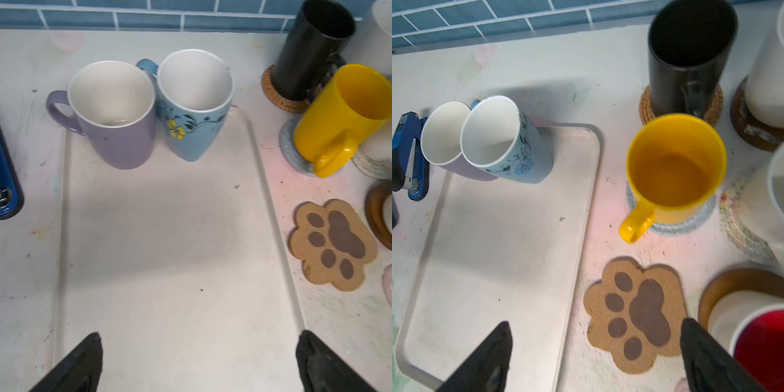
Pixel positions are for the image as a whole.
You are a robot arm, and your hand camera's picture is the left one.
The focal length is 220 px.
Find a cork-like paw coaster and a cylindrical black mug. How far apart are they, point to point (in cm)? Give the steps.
Cork-like paw coaster: at (332, 244), depth ≈ 30.0 cm
Cylindrical black mug: at (310, 57), depth ≈ 31.4 cm
Difference across the image ≈ 24.9 cm
Depth difference = 31.4 − 30.0 = 1.4 cm
Total distance = √(difference across the image² + depth difference²) = √(24.9² + 1.4²) = 24.9 cm
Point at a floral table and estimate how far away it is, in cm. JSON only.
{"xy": [11, 305], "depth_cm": 23.6}
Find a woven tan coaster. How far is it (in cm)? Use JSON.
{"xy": [273, 94], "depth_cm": 38.0}
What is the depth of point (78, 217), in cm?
27.2
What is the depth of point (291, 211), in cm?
31.6
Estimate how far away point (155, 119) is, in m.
0.26
